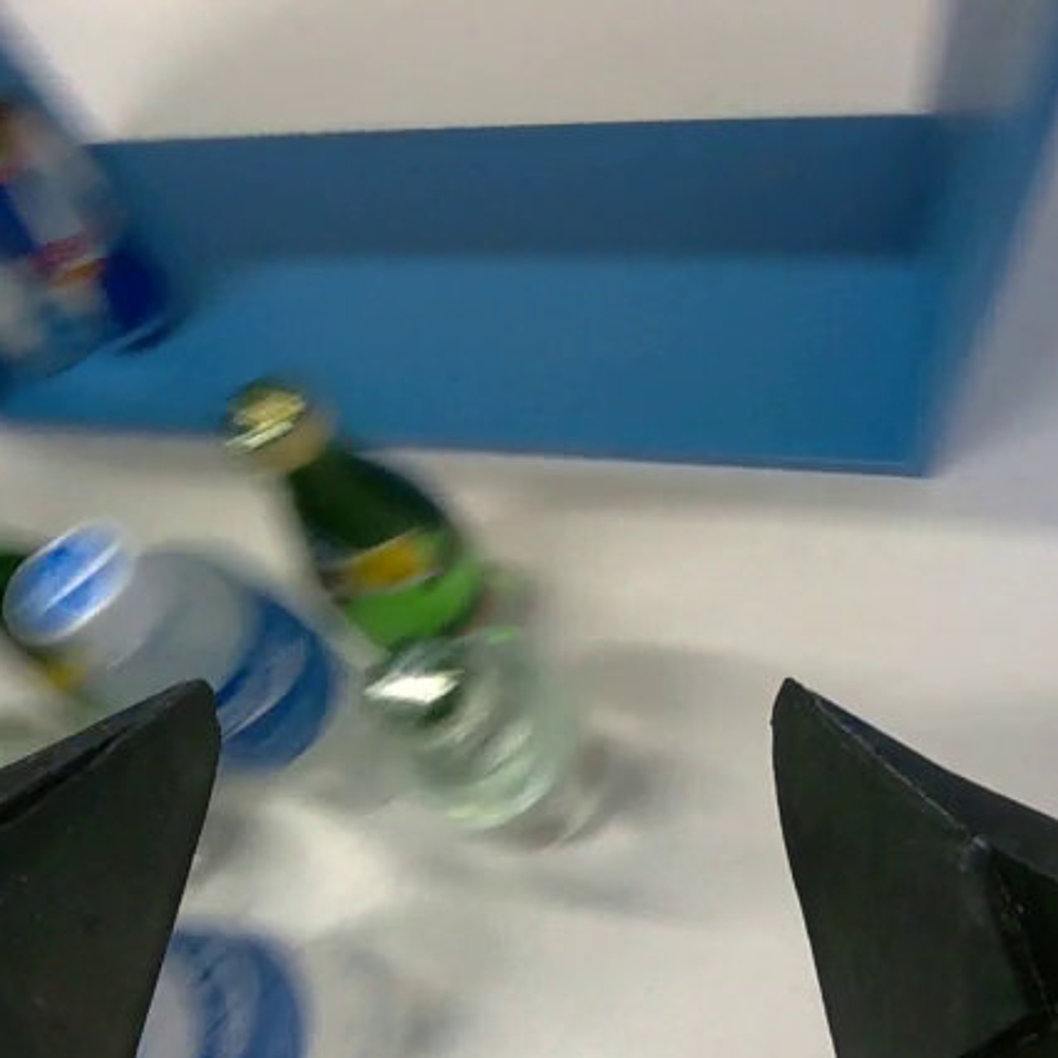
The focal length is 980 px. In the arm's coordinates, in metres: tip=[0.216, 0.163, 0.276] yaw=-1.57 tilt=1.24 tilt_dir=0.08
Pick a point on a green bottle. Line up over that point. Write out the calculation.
Green bottle: pixel (396, 565)
Going straight down, the gripper lands at: (671, 864)
Gap right in the image ≈ -0.083 m
Gap up in the image ≈ 0.096 m
Image right, in the arm's axes = (cos(yaw), sin(yaw)) = (cos(-1.57), sin(-1.57)) = (0.001, -1.000)
Image up, in the arm's axes = (-sin(yaw), cos(yaw)) = (1.000, 0.001)
Move = gap right × image right + gap up × image up = -0.083 × (0.001, -1.000) + 0.096 × (1.000, 0.001) = (0.096, 0.083) m
Goal = tip + move = (0.216, 0.163) + (0.096, 0.083) = (0.312, 0.246) m
Distance to move = √(0.096² + 0.083²) = 0.127 m
Lined up already (within 0.02 m)? 0.127 ≥ 0.02, so no
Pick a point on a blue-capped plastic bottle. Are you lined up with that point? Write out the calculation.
Blue-capped plastic bottle: pixel (142, 622)
Going straight down, the gripper lands at: (671, 864)
Gap right in the image ≈ -0.121 m
Gap up in the image ≈ 0.049 m
Image right, in the arm's axes = (cos(yaw), sin(yaw)) = (cos(-1.57), sin(-1.57)) = (0.001, -1.000)
Image up, in the arm's axes = (-sin(yaw), cos(yaw)) = (1.000, 0.001)
Move = gap right × image right + gap up × image up = -0.121 × (0.001, -1.000) + 0.049 × (1.000, 0.001) = (0.049, 0.121) m
Goal = tip + move = (0.216, 0.163) + (0.049, 0.121) = (0.265, 0.284) m
Distance to move = √(0.049² + 0.121²) = 0.131 m
Lined up (within 0.02 m)? 0.131 ≥ 0.02, so no
